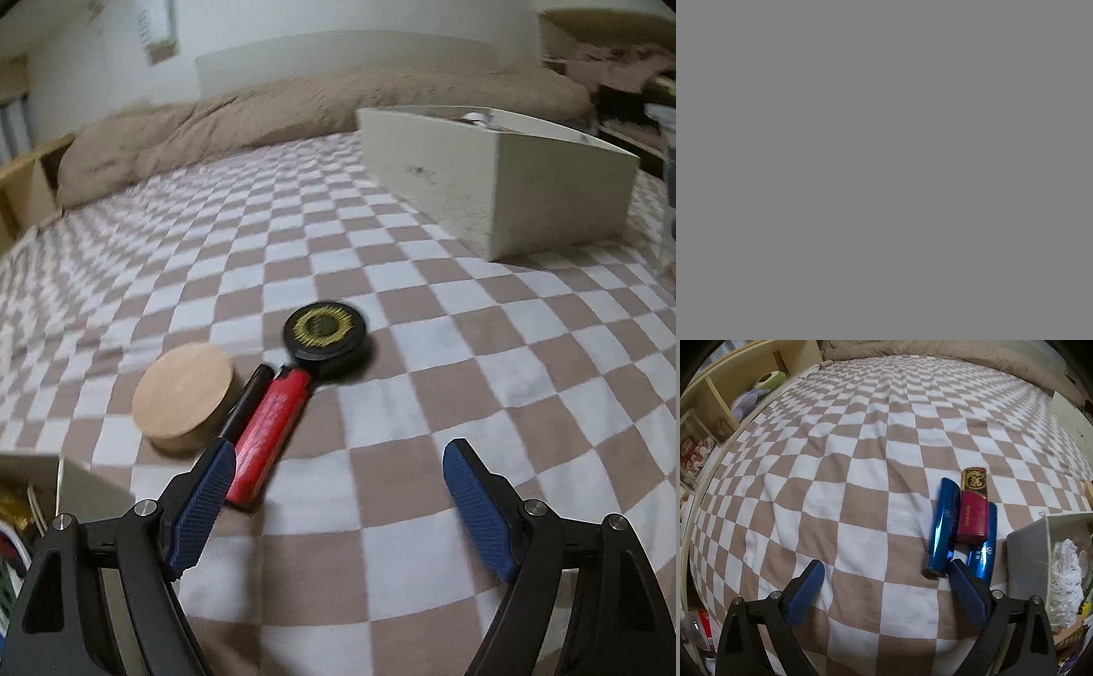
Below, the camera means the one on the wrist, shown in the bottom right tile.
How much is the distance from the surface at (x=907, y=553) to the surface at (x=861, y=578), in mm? The actual distance between the surface at (x=907, y=553) and the surface at (x=861, y=578) is close to 37 millimetres.
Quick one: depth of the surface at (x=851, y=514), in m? The distance from the camera to the surface at (x=851, y=514) is 0.126 metres.
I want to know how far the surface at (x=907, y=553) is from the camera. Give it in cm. The distance between the lens and the surface at (x=907, y=553) is 11.0 centimetres.
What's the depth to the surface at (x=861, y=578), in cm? Relative to the camera, the surface at (x=861, y=578) sits at a depth of 10.1 centimetres.
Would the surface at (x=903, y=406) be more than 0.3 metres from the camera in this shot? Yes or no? No
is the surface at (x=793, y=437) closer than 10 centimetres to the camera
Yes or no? No
